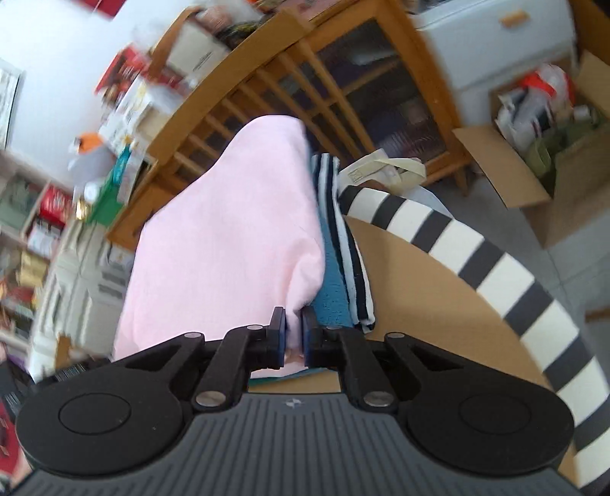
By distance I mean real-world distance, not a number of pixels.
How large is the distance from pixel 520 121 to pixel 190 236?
0.730 metres

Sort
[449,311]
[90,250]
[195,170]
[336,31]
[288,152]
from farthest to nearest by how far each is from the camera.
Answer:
1. [90,250]
2. [195,170]
3. [336,31]
4. [288,152]
5. [449,311]

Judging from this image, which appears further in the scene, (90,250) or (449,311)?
(90,250)

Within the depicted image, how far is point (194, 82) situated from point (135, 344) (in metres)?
0.606

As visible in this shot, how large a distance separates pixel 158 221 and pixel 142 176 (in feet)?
1.995

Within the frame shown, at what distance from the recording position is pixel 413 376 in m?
0.065

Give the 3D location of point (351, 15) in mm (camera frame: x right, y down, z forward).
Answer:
(117, -474, 418)

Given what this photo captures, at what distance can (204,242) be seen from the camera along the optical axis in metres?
0.220

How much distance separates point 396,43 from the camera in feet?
1.548

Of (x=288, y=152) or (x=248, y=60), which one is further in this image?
(x=248, y=60)

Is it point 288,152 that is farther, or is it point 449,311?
point 288,152

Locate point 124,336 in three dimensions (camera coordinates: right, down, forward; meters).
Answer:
(-0.173, 0.087, 0.249)

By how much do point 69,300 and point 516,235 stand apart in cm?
179.2

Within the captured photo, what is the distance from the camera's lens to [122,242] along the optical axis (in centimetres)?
98.1

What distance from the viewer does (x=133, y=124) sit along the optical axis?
1.997 feet

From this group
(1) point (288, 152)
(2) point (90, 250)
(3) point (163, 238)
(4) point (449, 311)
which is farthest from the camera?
(2) point (90, 250)

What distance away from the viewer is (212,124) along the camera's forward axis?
23.16 inches

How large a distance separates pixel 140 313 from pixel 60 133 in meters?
1.310

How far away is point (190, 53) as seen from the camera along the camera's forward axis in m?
0.530

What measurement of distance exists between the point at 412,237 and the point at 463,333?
76 millimetres

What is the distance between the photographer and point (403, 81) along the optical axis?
559 millimetres

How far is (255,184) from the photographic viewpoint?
20.0 cm

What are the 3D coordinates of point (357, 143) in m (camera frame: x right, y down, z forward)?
(0.147, -0.246, 0.609)
